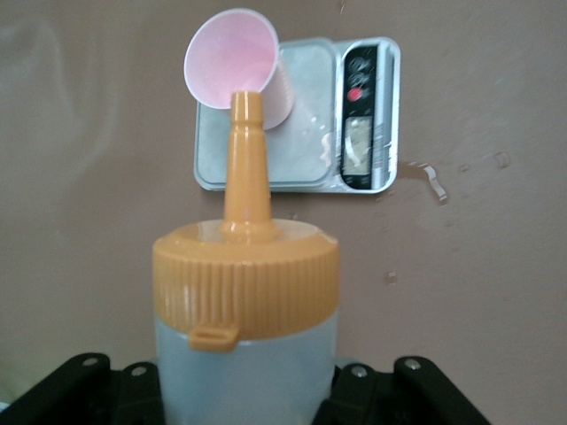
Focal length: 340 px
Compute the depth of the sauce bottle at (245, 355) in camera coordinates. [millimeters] Roughly 76 mm.
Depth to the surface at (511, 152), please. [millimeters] Maybe 304 mm.
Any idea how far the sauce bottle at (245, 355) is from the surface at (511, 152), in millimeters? roughly 322 mm
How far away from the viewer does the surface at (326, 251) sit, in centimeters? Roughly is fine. It's roughly 25 cm from the lens.
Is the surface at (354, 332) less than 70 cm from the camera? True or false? True
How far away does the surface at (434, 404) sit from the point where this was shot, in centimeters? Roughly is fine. About 9 cm from the camera.
